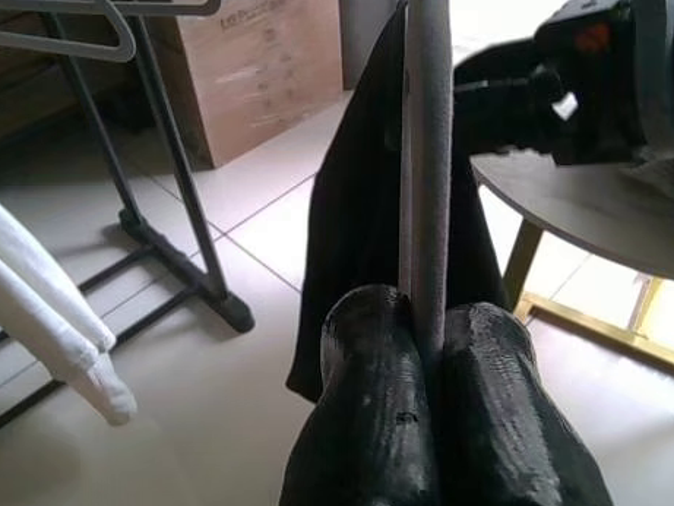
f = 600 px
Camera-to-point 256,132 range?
That's 118.5 cm.
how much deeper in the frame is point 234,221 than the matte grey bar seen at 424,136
101.9 cm, approximately.
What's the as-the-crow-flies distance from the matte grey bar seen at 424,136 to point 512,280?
Looks like 69.3 cm.
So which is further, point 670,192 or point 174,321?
Point 174,321, I'd say.
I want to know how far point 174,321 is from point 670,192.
Somewhere around 73.4 cm.
